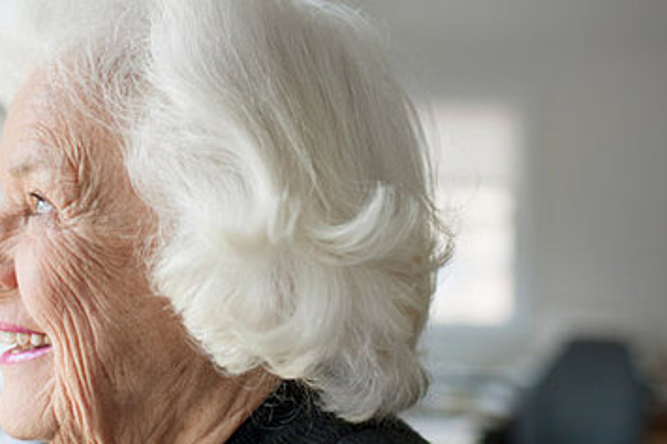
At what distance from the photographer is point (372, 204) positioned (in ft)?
2.57

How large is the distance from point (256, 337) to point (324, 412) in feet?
0.38

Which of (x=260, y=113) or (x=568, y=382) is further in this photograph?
(x=568, y=382)

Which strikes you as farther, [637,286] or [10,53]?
[637,286]

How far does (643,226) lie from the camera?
4.81 m

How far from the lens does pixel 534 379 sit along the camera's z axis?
167 inches

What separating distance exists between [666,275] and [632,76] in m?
1.05

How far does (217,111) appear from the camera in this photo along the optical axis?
2.53ft

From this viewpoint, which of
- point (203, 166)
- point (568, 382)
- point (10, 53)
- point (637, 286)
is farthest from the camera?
point (637, 286)

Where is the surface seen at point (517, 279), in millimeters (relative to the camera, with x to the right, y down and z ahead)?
(970, 303, 4829)

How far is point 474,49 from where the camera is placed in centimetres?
481

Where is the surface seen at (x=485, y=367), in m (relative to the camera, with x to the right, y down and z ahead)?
(0.80, 0.77, 4.80)

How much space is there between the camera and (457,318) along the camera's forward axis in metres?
4.86

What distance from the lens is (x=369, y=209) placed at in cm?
78

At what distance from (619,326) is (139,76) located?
433 cm

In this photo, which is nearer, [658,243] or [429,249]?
[429,249]

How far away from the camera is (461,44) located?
4.81 meters

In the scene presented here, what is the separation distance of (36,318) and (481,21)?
14.1 feet

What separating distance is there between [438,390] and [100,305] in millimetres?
3317

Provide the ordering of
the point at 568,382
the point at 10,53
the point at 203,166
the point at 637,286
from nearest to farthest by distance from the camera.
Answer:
the point at 203,166 → the point at 10,53 → the point at 568,382 → the point at 637,286

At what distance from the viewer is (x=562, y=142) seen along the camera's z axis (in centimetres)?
481

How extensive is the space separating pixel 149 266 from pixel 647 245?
437 centimetres

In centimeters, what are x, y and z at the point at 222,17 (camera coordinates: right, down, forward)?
(-10, -18, 79)
